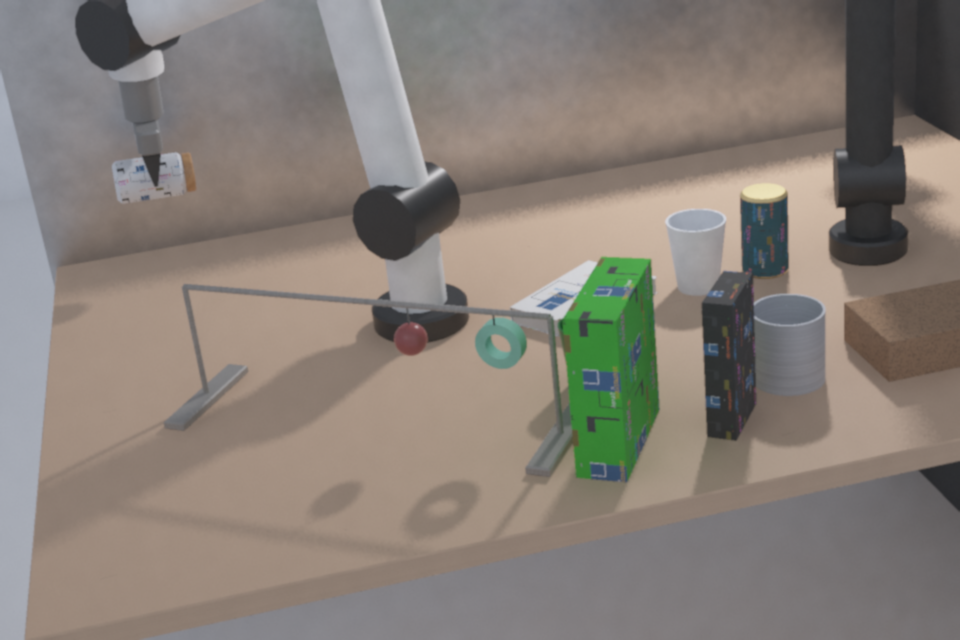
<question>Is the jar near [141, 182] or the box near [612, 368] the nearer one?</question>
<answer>box</answer>
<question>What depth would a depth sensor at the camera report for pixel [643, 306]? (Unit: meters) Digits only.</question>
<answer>1.69</answer>
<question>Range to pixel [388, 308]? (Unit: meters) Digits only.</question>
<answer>2.06</answer>
